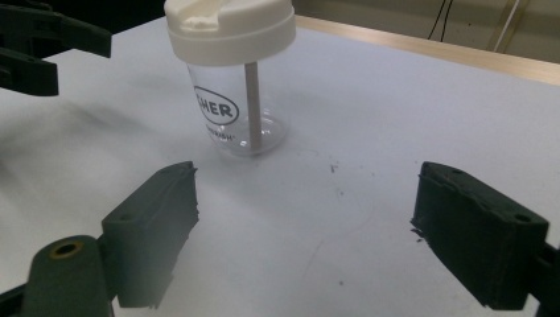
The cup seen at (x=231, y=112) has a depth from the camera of 200 mm.
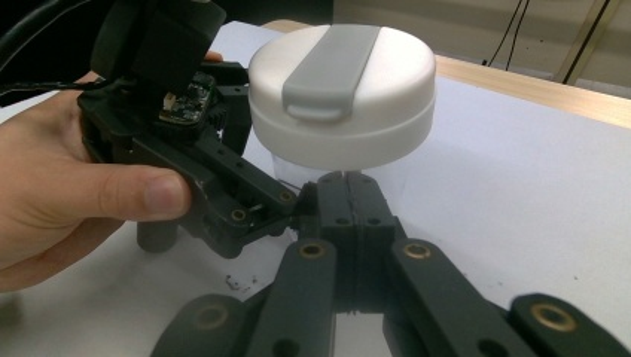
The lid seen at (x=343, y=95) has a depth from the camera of 108 mm.
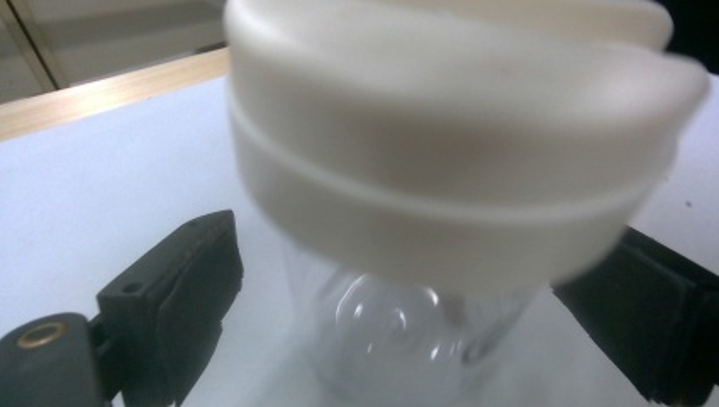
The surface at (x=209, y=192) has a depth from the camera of 191 mm.
